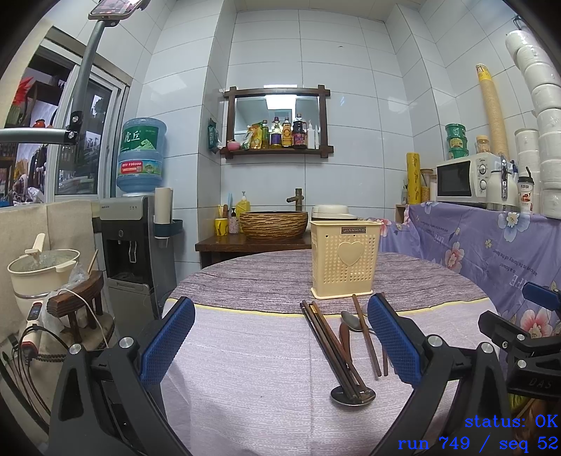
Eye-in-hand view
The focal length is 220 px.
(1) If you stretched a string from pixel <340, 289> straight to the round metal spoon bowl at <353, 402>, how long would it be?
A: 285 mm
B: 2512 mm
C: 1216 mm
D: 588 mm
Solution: A
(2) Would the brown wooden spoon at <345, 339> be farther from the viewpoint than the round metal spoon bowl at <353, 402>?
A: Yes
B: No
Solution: A
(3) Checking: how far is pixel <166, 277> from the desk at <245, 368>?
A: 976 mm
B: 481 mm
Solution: A
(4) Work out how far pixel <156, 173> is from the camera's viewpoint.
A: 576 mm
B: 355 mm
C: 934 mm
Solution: C
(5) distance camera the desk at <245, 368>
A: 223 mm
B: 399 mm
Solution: A
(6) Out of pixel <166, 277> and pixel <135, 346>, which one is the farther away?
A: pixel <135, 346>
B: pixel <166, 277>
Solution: B
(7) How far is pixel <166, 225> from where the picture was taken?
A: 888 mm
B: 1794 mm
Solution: A
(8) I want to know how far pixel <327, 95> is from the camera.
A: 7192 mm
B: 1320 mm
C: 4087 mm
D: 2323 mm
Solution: B
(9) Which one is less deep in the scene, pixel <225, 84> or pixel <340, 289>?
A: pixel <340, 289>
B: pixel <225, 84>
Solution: A
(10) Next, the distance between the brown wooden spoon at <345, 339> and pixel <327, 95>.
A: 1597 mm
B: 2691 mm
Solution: A
